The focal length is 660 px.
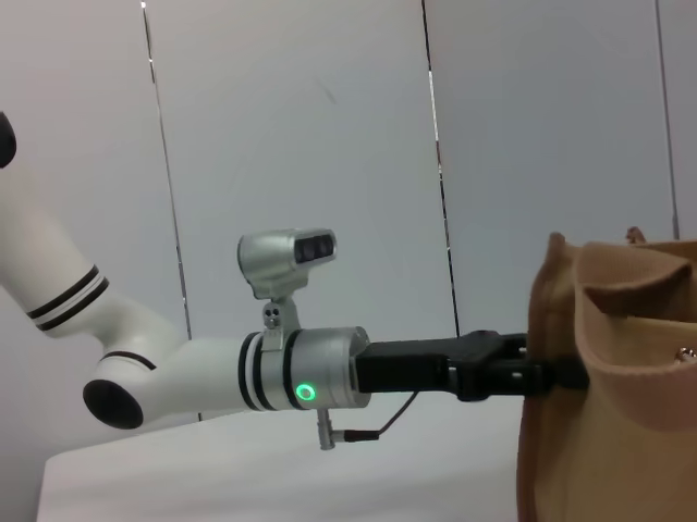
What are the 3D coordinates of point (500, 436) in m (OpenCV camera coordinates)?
(0.163, 0.196, 0.746)

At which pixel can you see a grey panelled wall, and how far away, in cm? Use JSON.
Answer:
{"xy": [328, 131], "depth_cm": 96.6}

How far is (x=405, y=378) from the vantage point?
49.7cm

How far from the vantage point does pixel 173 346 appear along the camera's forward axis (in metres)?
0.594

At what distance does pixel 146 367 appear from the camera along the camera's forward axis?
1.896 ft

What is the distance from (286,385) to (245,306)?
41.9 cm

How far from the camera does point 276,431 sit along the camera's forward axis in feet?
2.769

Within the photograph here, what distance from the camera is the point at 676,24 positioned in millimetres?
681

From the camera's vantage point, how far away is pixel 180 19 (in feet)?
2.917

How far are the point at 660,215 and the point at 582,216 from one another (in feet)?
0.349

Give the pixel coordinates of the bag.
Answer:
(621, 381)

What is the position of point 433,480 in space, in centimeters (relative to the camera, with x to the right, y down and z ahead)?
(7.7, 21.4, 65.0)

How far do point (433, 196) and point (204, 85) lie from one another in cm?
37.8

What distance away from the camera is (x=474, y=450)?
2.342ft

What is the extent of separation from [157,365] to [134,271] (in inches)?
13.18

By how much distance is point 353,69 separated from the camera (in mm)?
976

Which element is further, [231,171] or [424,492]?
[231,171]

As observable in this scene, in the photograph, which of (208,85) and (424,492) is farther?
(208,85)
